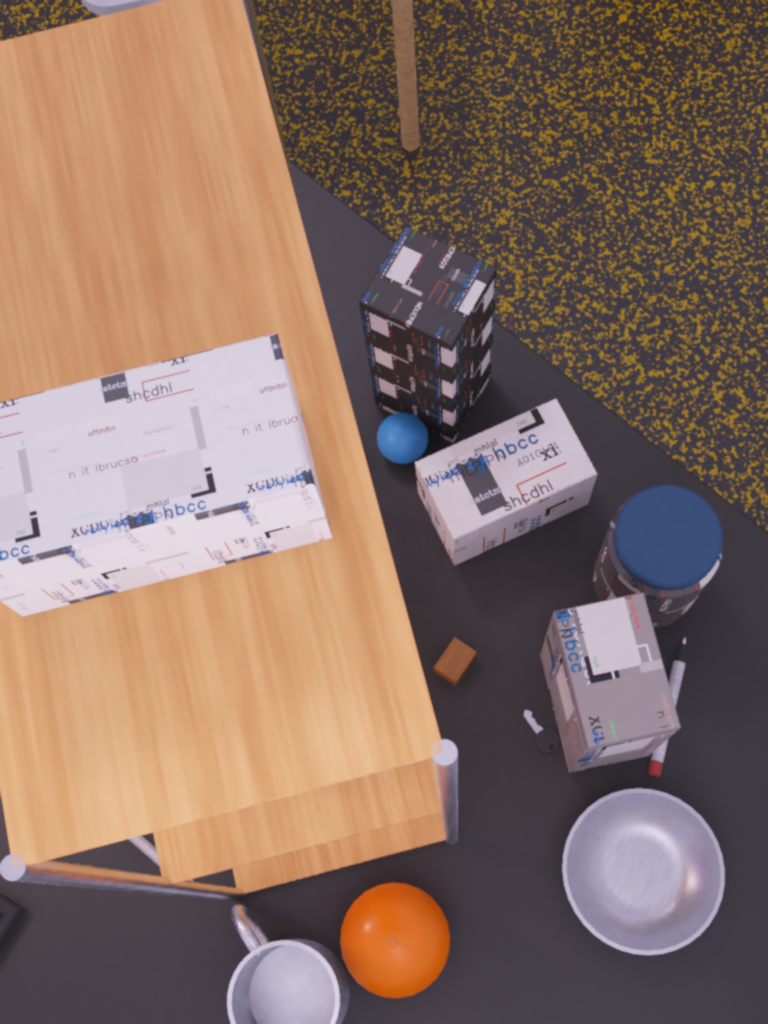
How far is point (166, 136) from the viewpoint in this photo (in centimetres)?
58.8

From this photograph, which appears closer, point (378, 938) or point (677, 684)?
point (378, 938)

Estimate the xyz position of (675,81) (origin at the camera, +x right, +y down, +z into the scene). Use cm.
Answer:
(46.5, -68.7, 206.8)

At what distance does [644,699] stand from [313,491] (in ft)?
1.56

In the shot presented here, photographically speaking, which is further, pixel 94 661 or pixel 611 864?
pixel 611 864

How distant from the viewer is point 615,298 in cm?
195.9

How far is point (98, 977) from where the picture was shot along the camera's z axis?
3.251ft

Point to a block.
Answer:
[455, 661]

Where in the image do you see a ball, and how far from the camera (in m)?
[402,438], 1.066 m

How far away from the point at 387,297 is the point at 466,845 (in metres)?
0.42

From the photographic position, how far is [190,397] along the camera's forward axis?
0.47m

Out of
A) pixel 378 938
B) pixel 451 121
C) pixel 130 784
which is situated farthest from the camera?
pixel 451 121

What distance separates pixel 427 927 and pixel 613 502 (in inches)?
14.91

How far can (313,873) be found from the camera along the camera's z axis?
1.00 m

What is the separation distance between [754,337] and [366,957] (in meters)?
1.29

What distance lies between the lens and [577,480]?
100.8 cm

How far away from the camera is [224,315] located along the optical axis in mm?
559

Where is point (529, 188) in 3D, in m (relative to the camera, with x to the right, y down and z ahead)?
(0.227, -0.505, 2.024)

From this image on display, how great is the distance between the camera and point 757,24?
6.861 feet
